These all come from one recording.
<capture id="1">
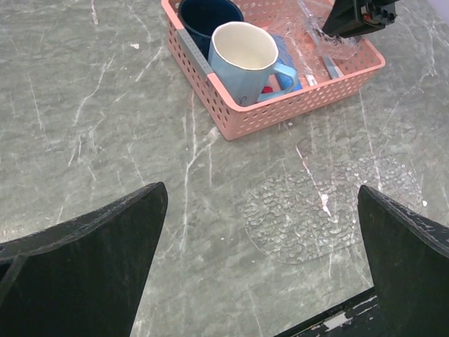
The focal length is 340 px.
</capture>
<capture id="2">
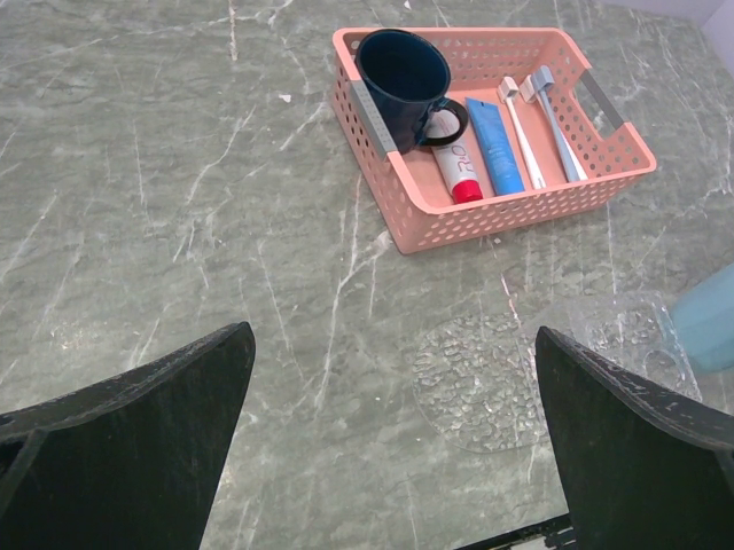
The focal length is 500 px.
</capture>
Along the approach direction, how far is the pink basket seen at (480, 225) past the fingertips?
249 millimeters ahead.
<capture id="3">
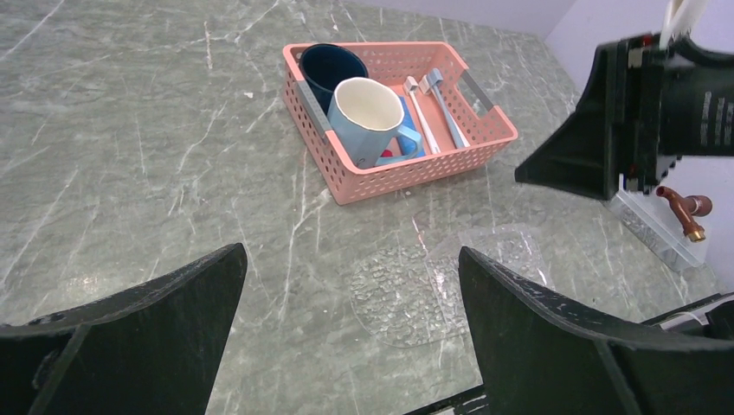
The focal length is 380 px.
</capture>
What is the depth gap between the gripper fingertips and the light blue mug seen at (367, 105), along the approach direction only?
300 millimeters from the fingertips.
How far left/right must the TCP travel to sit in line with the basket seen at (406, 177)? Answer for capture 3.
Just about 57 millimeters right.
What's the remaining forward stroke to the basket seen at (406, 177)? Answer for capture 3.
257 millimeters more.
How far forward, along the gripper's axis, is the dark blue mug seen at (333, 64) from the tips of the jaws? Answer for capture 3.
The dark blue mug seen at (333, 64) is 389 millimeters ahead.
